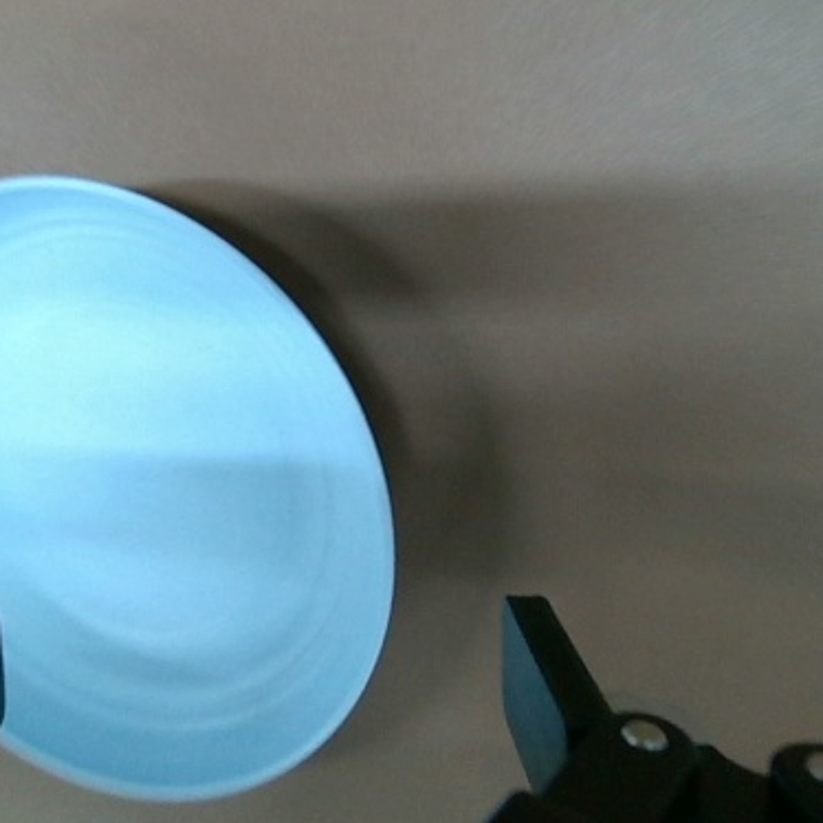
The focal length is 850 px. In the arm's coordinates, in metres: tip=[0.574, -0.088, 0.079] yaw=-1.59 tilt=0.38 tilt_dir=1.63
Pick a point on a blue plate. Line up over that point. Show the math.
Blue plate: at (95, 432)
Spot straight below the gripper: (369, 484)
Gap right in the picture ≈ -0.095 m
Gap up in the picture ≈ 0.003 m
Picture right, in the arm's axes = (cos(yaw), sin(yaw)) = (cos(-1.59), sin(-1.59)) = (-0.019, -1.000)
Picture up, in the arm's axes = (-sin(yaw), cos(yaw)) = (1.000, -0.019)
Move = gap right · picture right + gap up · picture up = -0.095 · (-0.019, -1.000) + 0.003 · (1.000, -0.019) = (0.005, 0.095) m
Goal = tip + move = (0.574, -0.088) + (0.005, 0.095) = (0.579, 0.007) m
Length of the move = √(0.005² + 0.095²) = 0.095 m
Already lined up (within 0.02 m)? 0.095 ≥ 0.02, so no
